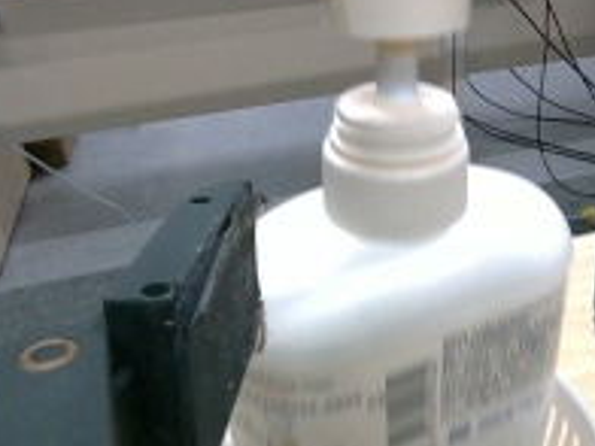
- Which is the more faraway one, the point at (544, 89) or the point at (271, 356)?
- the point at (544, 89)
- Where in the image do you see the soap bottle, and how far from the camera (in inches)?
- (402, 332), 6 in
